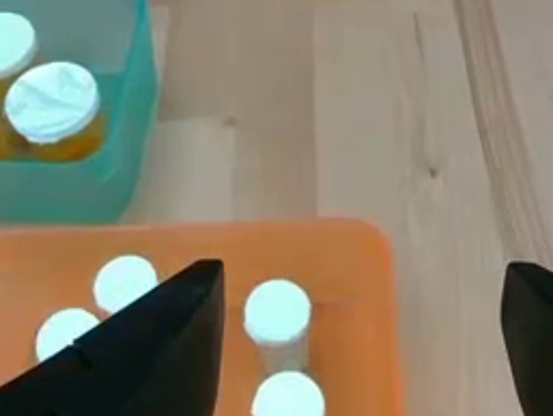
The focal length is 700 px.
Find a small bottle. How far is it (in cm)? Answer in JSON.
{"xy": [57, 119], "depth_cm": 33.4}
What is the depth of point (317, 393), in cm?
26.0
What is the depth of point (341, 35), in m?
0.454
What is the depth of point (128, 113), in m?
0.358
